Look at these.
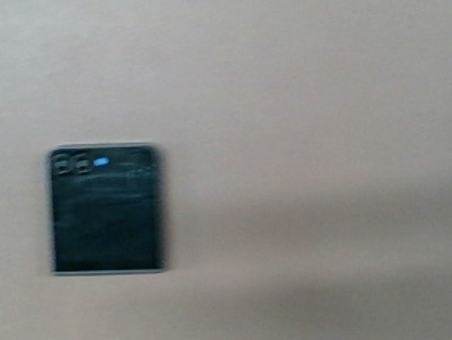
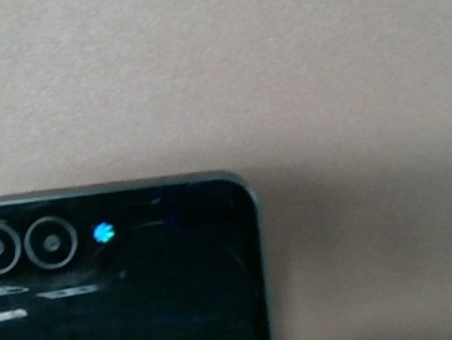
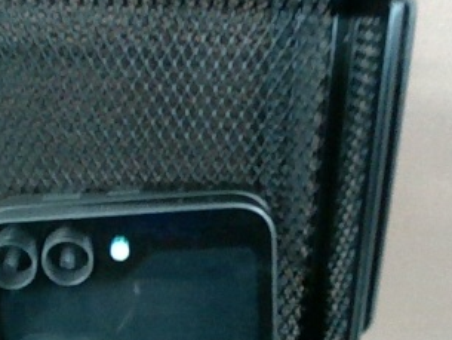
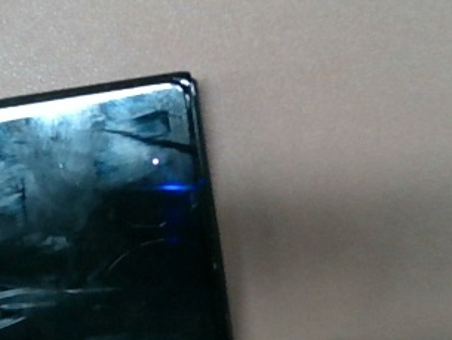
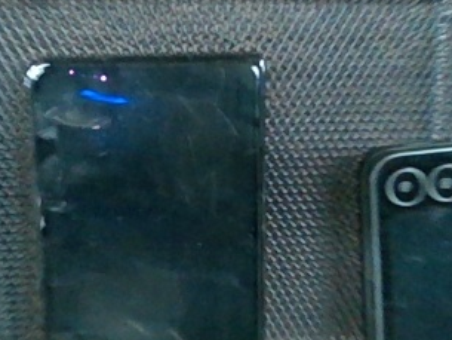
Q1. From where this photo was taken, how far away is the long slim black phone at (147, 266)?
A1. Maybe 17.6 centimetres.

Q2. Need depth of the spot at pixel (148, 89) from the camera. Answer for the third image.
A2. Around 25.9 centimetres.

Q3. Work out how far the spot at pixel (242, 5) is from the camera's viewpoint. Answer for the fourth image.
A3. 15.9 centimetres from the camera.

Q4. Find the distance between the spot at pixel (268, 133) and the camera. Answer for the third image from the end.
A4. Depth: 26.9 centimetres.

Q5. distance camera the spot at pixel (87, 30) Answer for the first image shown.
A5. Roughly 35.8 centimetres.

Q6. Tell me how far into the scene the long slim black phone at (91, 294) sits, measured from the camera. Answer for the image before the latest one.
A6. 14.8 centimetres or so.

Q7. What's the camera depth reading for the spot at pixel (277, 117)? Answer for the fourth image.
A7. The depth is 16.1 centimetres.

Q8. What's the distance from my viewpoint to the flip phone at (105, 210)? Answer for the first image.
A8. 36.4 centimetres or so.

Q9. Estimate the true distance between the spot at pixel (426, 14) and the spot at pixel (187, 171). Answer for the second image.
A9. I get 7.1 centimetres.

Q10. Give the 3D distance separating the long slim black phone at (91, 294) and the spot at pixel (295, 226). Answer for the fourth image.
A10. approx 5.9 centimetres

